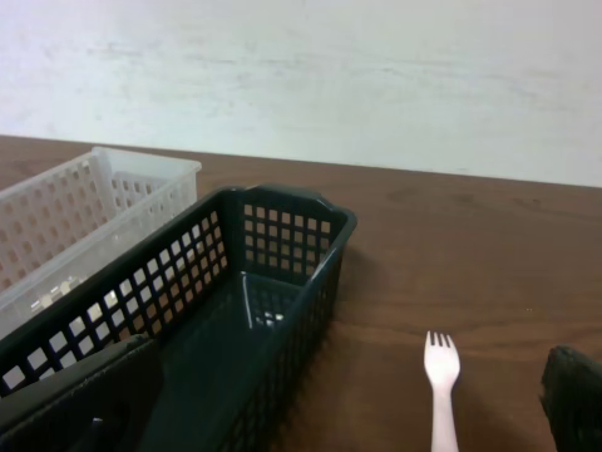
[request] To push the white handle located at [445, 425] off the farther of the photo's left and right edges, which side of it do I poke, right or left?
[reply] right
[request] The white handle located at [445, 425] lands on which side, right or left, if the image is flipped top-to-bottom?
[reply] right
